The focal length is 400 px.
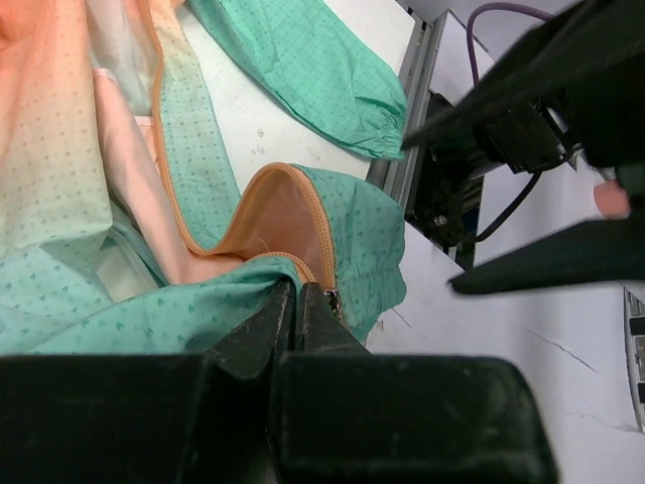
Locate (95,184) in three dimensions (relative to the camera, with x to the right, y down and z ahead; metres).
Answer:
(-0.110, -0.031, 0.198)

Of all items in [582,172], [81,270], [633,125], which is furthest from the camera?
[582,172]

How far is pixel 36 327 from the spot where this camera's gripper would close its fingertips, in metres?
0.105

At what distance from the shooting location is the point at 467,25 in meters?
0.546

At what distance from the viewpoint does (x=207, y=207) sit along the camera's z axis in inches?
10.78

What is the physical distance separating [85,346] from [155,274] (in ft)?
0.330

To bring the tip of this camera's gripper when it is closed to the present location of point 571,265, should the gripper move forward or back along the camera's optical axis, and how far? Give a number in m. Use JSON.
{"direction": "back", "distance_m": 0.032}

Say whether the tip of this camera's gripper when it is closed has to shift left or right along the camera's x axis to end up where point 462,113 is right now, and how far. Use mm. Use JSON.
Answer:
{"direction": "right", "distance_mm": 49}

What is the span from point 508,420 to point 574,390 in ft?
1.876

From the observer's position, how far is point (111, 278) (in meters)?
0.228

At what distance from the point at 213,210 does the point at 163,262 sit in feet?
0.249

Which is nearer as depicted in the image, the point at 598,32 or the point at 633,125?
the point at 598,32

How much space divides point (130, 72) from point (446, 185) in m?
0.323

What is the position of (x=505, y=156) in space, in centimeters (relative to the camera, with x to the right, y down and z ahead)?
(17.9, -8.3, 37.0)

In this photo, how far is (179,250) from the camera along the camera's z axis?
21.5 cm

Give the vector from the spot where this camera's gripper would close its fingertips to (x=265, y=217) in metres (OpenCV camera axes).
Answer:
(-0.019, -0.031, 0.049)

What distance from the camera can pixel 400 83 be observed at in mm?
439

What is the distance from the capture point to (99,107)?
0.222 metres

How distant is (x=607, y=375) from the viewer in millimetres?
546

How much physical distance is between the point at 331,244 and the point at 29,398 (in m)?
0.134

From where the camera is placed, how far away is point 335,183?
6.90 inches

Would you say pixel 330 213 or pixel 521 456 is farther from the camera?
pixel 330 213

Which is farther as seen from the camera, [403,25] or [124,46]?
[403,25]

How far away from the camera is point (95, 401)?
33 millimetres

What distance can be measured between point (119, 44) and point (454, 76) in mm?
439

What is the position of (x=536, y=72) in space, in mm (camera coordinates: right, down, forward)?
(61, -48, 107)

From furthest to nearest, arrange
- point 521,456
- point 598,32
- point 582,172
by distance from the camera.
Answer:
point 582,172 → point 598,32 → point 521,456
